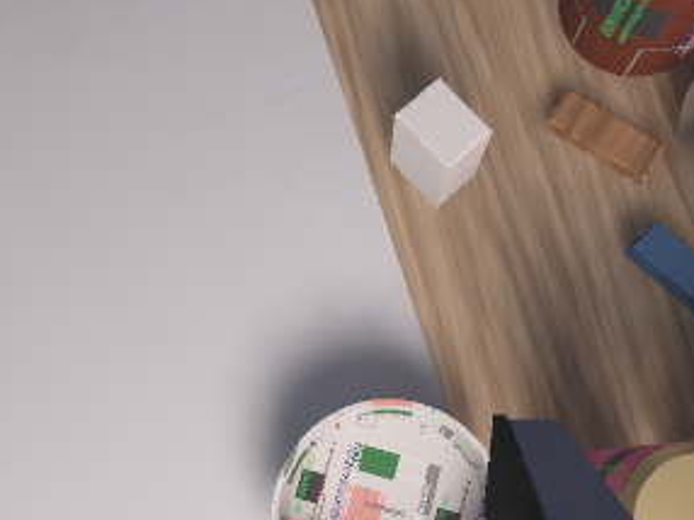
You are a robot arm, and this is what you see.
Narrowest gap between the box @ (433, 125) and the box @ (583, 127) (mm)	43
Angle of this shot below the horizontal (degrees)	76
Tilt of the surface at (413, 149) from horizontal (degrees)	89
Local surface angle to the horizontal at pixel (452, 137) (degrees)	0
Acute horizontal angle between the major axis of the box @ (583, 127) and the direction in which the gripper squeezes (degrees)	35
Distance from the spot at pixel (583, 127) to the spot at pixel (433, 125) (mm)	95
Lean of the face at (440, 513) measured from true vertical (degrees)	90
